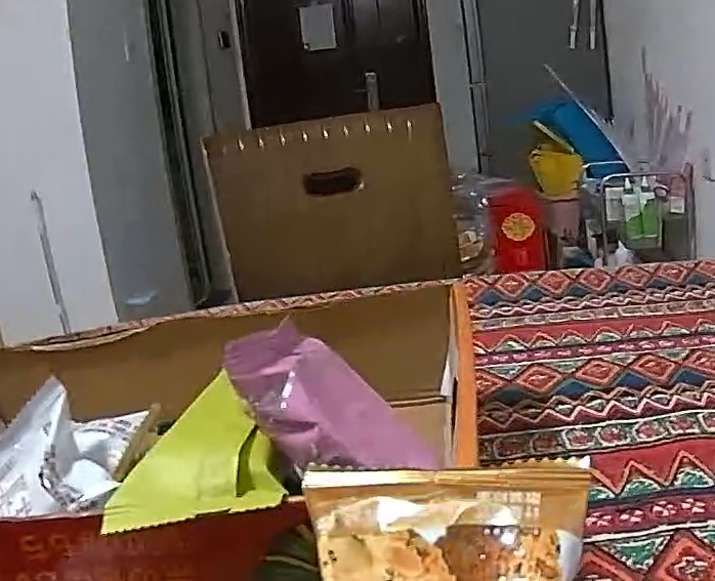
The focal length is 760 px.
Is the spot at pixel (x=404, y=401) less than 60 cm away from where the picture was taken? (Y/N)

Y

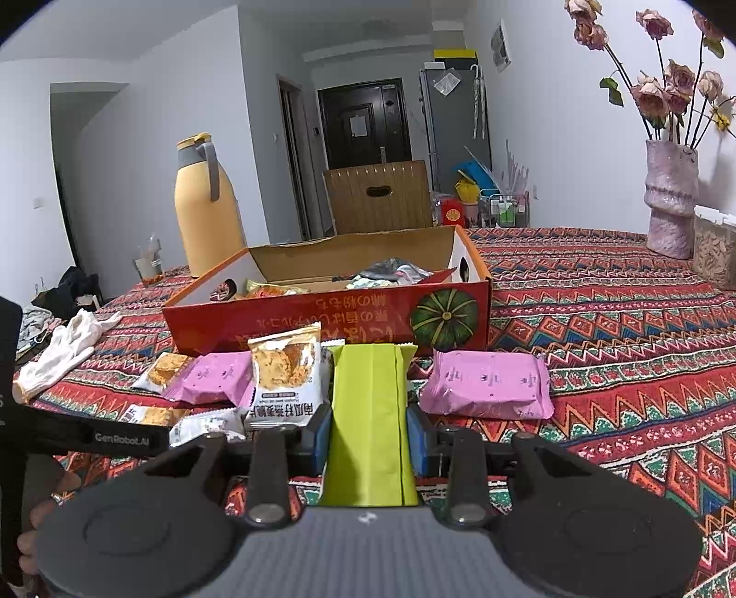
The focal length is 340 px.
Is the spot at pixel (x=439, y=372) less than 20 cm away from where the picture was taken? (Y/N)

N

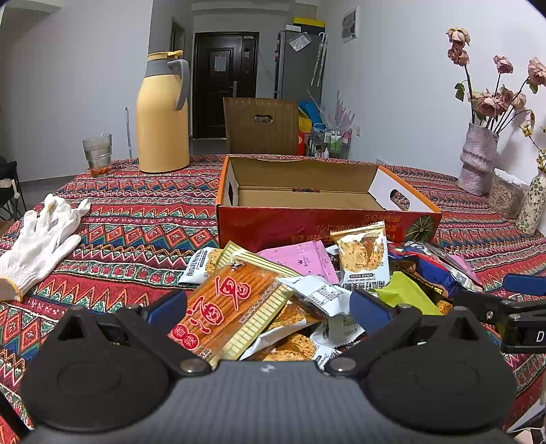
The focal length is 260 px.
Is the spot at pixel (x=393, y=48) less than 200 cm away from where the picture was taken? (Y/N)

Y

